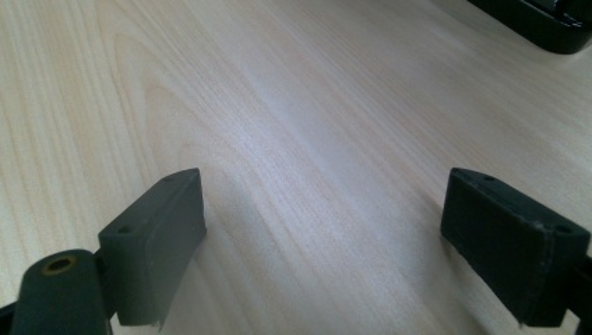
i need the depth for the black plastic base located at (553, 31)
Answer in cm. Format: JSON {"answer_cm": 13.4}
